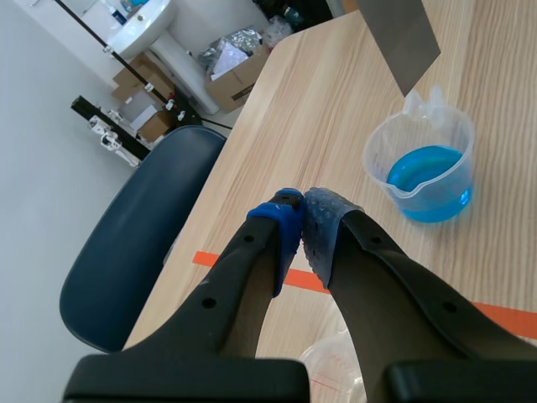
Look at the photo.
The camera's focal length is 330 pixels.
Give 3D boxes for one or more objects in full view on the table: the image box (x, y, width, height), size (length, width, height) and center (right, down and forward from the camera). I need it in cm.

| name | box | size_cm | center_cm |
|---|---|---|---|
| clear plastic measuring cup | [363, 86, 112, 136] | [10.5, 9.1, 8.9] | [15.3, -3.3, 32.3] |

